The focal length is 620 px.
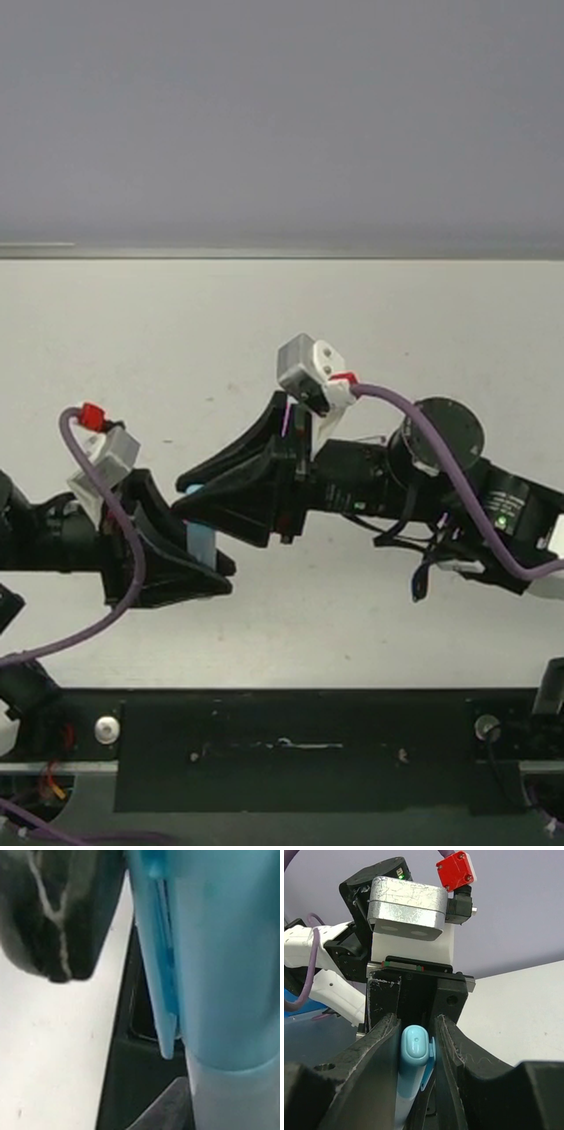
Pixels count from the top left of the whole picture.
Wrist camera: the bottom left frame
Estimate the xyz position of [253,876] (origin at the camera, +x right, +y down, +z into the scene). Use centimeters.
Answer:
(1.1, -1.1, 6.1)

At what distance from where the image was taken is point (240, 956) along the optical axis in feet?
0.224

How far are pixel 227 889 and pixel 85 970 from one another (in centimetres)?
1.6

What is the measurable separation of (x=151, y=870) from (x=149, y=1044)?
496mm

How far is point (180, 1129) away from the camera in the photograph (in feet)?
0.352

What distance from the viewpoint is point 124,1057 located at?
542mm

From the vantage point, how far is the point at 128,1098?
515 mm

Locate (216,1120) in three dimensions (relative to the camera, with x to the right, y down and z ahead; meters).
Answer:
(0.012, 0.020, 0.093)

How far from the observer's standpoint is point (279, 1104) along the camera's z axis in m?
0.093

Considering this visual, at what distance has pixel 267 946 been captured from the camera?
0.223 ft

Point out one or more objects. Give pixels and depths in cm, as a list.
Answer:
- light-blue pen cap [232, 870]: 6.0 cm

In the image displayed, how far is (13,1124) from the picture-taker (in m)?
0.474

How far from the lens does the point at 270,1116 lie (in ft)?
0.304
